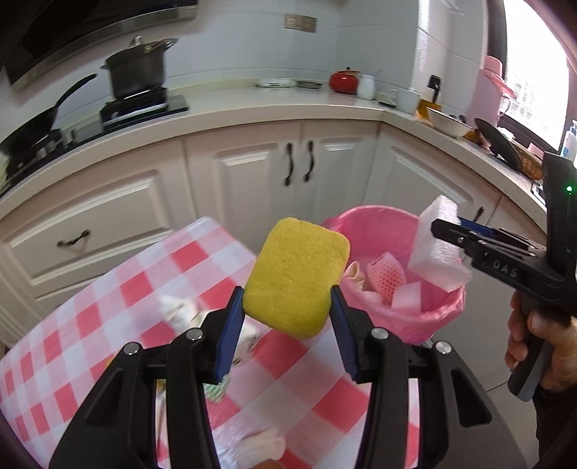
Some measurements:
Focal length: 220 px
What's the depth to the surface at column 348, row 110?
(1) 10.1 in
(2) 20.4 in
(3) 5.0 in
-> (2)
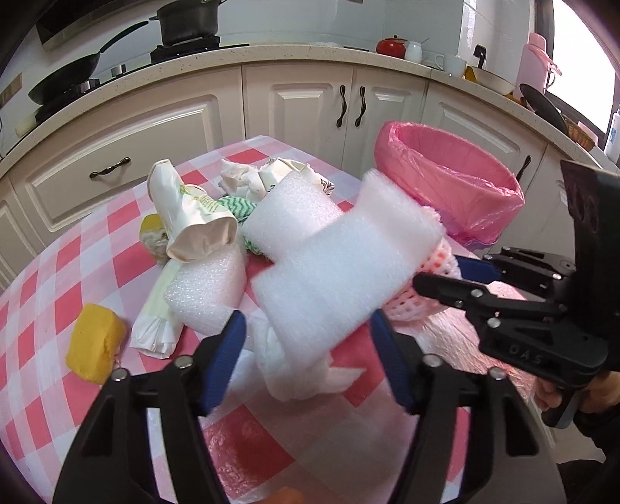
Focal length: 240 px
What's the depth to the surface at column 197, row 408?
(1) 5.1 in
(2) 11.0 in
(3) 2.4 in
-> (3)
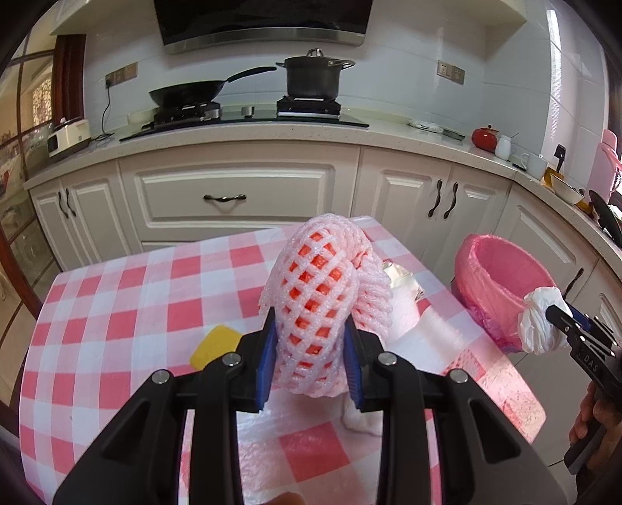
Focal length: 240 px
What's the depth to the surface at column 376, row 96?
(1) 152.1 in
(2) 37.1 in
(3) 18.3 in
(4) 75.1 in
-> (2)
